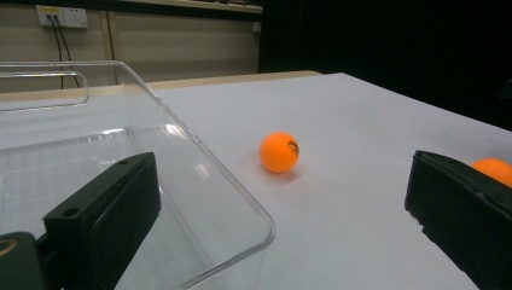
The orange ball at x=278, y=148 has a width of 37 millimetres.
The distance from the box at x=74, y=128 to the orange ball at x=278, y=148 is 214 millimetres.
